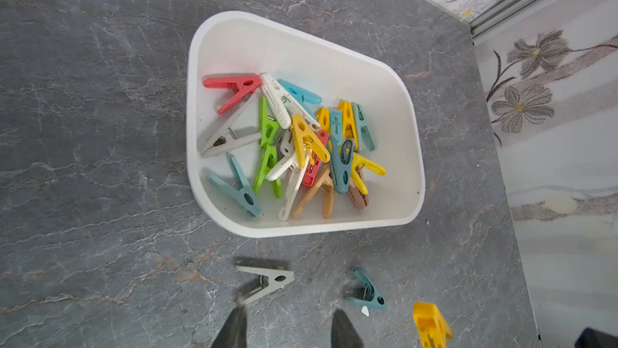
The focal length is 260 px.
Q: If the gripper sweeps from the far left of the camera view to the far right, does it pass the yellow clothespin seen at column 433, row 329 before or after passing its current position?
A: after
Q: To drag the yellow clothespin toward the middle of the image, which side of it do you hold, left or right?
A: left
